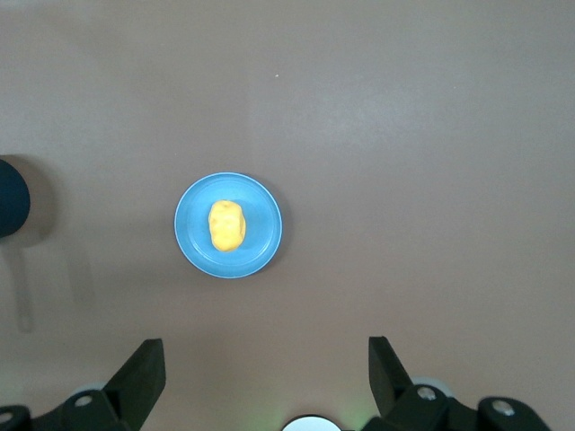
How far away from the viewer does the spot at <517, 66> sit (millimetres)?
600

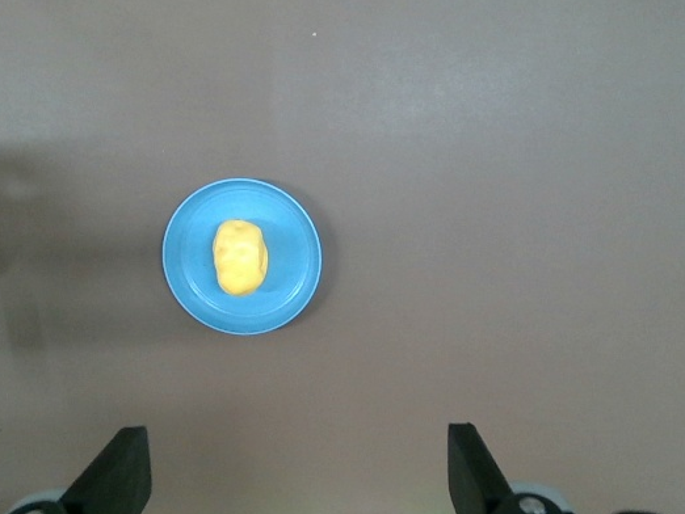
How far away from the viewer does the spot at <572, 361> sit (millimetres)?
675

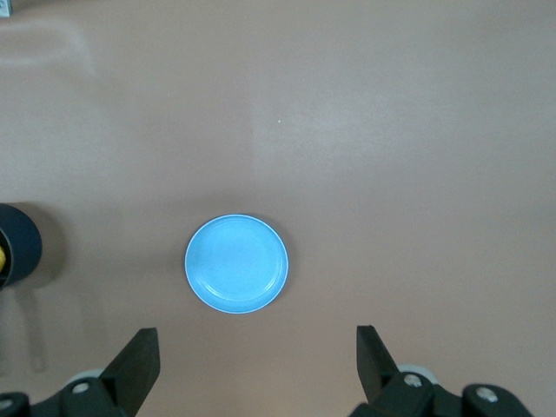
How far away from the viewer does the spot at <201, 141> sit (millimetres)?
632

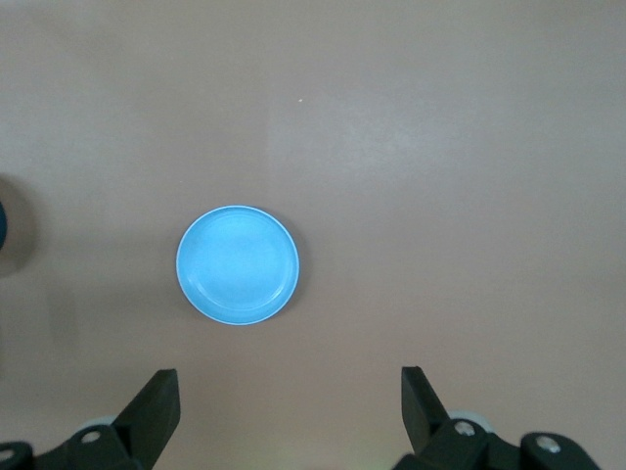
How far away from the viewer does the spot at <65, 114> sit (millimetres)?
595

